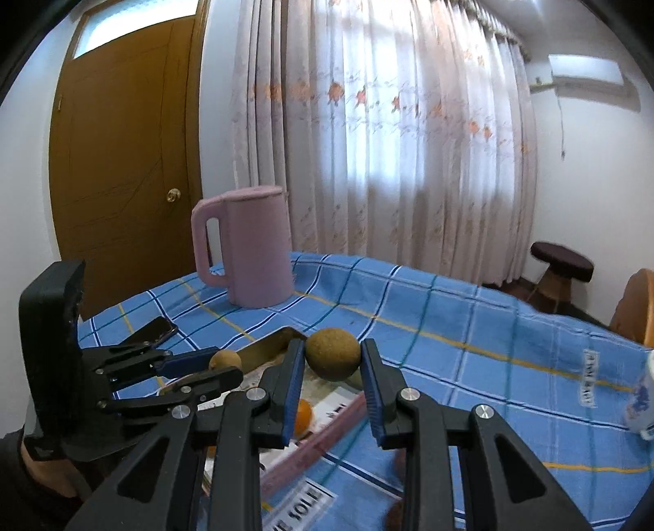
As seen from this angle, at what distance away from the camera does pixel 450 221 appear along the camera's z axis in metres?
1.370

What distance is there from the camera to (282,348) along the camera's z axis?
0.341 m

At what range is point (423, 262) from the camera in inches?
55.87

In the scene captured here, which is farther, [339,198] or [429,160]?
[429,160]

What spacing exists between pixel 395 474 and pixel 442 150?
1.423 m

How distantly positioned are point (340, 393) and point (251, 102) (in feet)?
3.382

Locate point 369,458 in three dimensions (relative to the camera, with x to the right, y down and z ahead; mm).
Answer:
(39, 172, 197)

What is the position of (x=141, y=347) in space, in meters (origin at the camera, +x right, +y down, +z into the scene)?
(-0.157, 0.055, 0.160)

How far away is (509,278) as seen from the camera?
6.392 ft

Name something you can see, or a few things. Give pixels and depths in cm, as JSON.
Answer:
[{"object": "round brown fruit", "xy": [333, 354], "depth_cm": 10.7}]

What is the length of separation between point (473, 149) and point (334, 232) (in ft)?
3.666

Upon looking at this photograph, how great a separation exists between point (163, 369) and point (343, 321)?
0.990 ft

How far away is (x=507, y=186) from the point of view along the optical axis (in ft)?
4.940

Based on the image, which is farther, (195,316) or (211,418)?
(195,316)

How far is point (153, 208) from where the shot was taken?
2.788 feet

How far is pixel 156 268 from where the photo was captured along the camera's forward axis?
3.076 feet

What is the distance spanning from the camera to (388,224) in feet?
4.174

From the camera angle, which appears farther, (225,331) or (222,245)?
(222,245)
